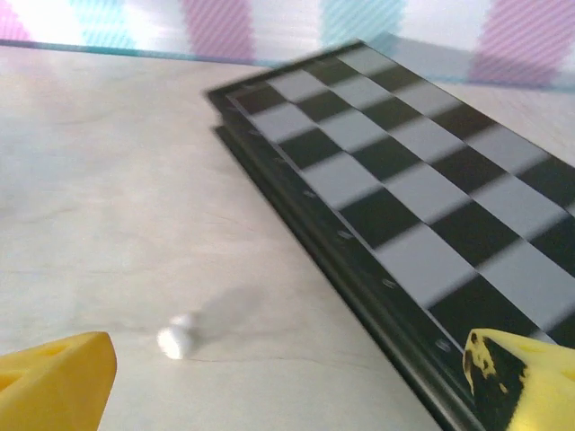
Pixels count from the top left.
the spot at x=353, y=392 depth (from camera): 195mm
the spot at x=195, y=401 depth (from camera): 196mm
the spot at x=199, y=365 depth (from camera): 209mm
